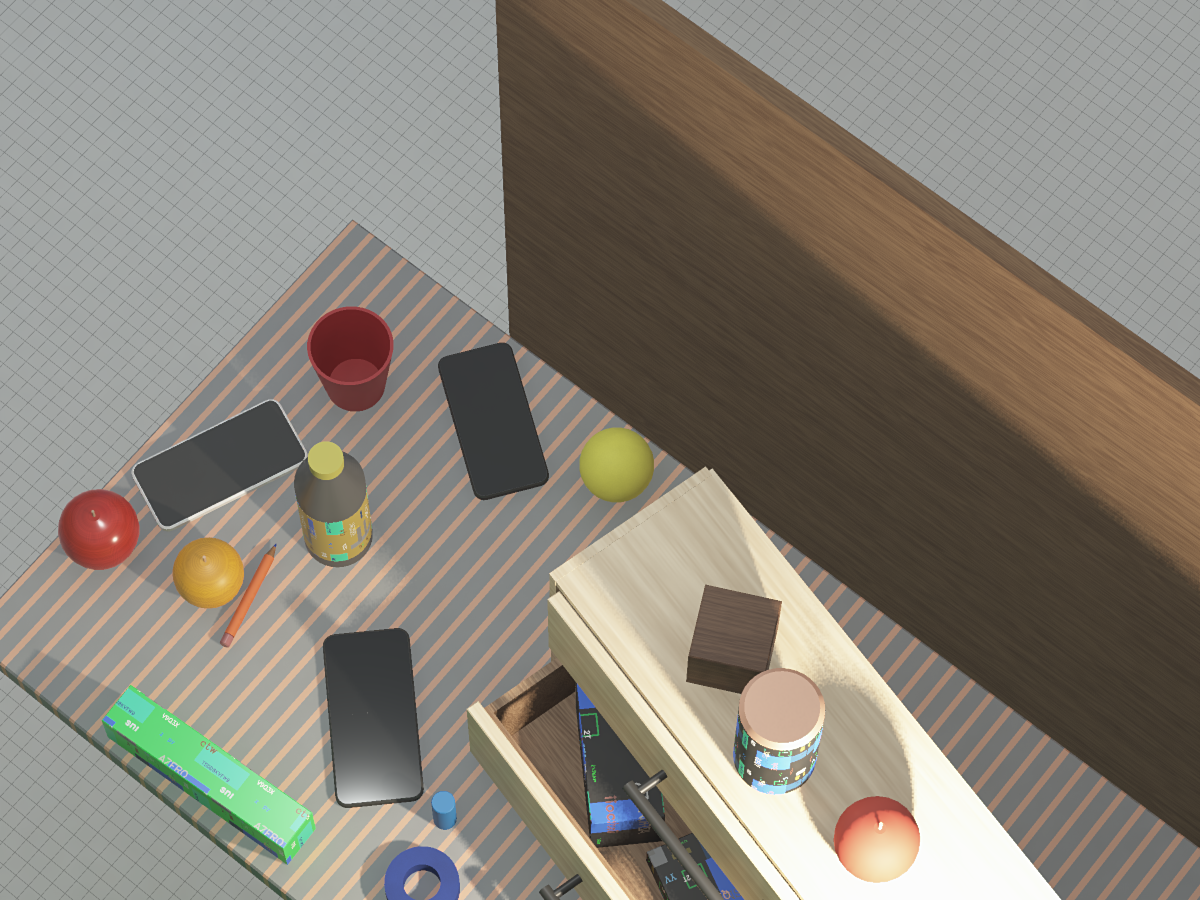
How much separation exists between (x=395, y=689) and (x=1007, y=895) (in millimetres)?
614

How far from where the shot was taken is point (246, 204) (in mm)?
4156

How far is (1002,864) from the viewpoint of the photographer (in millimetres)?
2876

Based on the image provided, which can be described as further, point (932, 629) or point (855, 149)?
point (932, 629)

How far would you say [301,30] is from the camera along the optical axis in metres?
4.244

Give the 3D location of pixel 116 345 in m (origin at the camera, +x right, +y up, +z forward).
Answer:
(-0.539, 0.116, 4.087)

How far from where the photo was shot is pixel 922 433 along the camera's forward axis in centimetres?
348.0

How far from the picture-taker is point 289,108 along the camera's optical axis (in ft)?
13.793

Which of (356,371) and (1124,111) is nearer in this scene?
(356,371)

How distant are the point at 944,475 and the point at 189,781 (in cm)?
83.0

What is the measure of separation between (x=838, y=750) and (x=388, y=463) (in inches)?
22.93

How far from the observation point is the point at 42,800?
12.737 feet

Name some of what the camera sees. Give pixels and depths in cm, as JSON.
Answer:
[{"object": "box", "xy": [209, 774], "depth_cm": 312.7}, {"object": "phone", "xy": [372, 718], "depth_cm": 318.9}]

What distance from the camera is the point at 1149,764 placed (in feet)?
12.288

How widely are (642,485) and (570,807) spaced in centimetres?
29.5

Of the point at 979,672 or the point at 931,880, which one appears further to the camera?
the point at 979,672

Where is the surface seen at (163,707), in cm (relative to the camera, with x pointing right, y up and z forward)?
(-38.1, -22.5, 320.1)

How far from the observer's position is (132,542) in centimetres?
321.8
